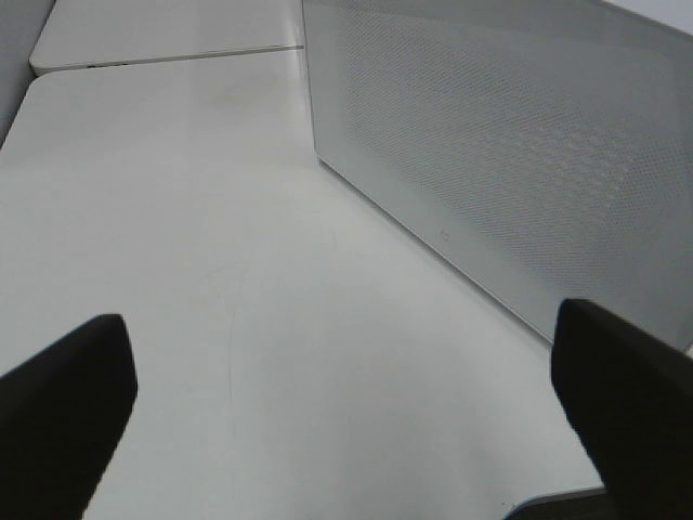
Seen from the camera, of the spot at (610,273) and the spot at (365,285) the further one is the spot at (365,285).
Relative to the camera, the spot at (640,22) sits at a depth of 23.0 cm.
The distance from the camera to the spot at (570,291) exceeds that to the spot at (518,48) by 6.5 cm.
